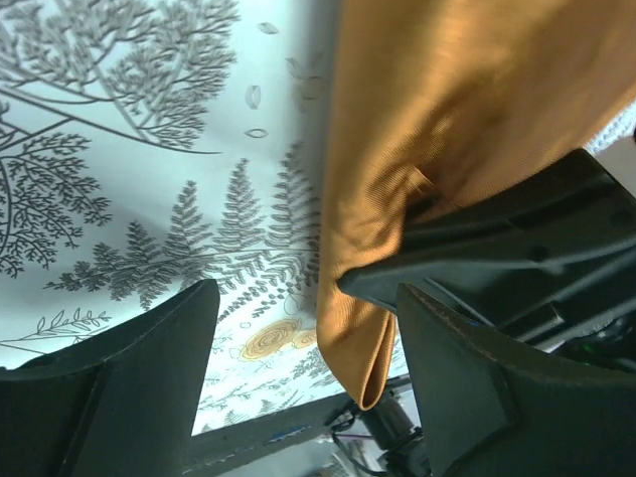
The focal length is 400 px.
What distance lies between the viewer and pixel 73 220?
0.347ft

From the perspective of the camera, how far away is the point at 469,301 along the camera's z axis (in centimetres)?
18.2

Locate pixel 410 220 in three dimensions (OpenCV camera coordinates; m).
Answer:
(0.042, -0.008, 0.181)

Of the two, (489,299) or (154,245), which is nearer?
(154,245)

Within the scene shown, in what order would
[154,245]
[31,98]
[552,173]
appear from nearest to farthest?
1. [31,98]
2. [154,245]
3. [552,173]

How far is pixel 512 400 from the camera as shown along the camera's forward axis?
64 millimetres

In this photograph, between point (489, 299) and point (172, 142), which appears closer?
point (172, 142)

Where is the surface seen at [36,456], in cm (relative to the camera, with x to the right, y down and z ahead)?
(-4.1, 3.1, 5.5)

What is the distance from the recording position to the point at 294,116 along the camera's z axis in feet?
0.404

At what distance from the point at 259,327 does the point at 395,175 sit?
0.119 meters

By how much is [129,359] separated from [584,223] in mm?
172

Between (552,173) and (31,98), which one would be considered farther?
(552,173)

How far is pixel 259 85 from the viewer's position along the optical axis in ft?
0.355

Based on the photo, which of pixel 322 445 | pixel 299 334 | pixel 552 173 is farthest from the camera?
pixel 322 445

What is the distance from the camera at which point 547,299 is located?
17.1 centimetres

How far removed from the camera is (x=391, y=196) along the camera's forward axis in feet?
0.475

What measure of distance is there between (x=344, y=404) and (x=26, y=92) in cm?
50.3

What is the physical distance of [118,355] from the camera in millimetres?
77

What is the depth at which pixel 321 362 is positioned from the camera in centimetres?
32.6

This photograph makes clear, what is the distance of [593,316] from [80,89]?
20.3 centimetres

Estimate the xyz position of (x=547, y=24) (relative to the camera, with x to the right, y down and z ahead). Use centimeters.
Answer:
(9.1, -8.5, 15.7)

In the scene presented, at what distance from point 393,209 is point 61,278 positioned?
11.4cm

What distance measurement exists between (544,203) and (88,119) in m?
0.174
